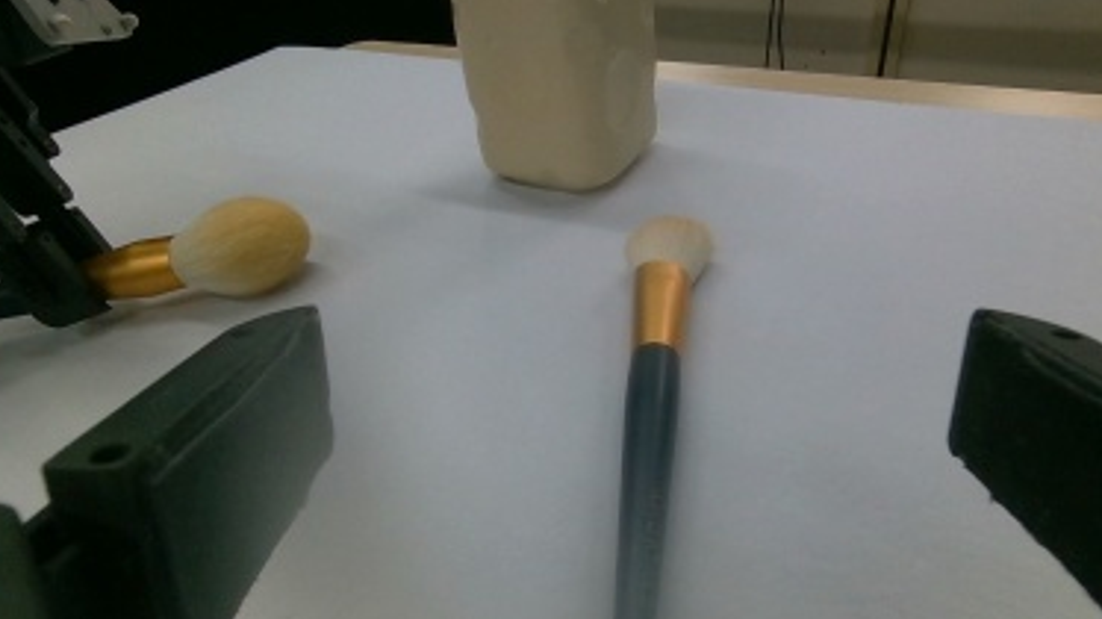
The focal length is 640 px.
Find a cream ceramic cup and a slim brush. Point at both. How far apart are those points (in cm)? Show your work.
Cream ceramic cup: pixel (552, 1), depth ≈ 27.3 cm
Slim brush: pixel (670, 243), depth ≈ 25.5 cm
Gap across the image ≈ 11.5 cm
Depth gap = 27.3 - 25.5 = 1.8 cm
Straight-line distance = sqrt(gap across the image^2 + depth gap^2) = sqrt(11.5^2 + 1.8^2) = 11.6 cm
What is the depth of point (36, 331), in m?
0.28
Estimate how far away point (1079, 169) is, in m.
0.30
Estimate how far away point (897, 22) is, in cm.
132.5
